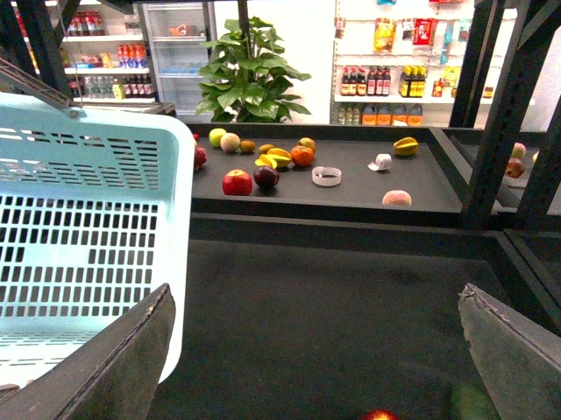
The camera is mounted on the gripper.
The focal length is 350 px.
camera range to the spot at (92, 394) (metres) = 0.06
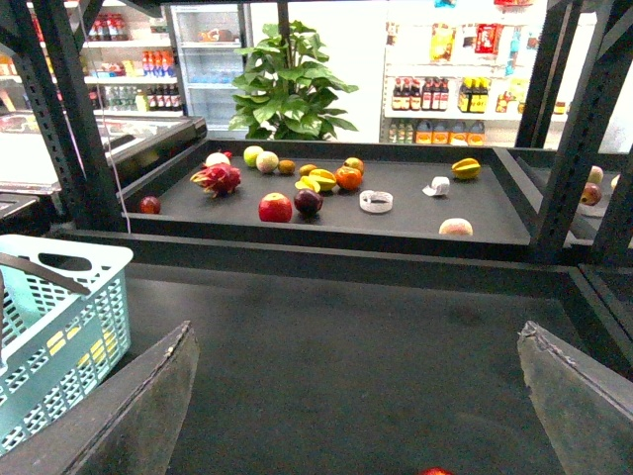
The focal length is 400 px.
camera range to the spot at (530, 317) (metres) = 0.74
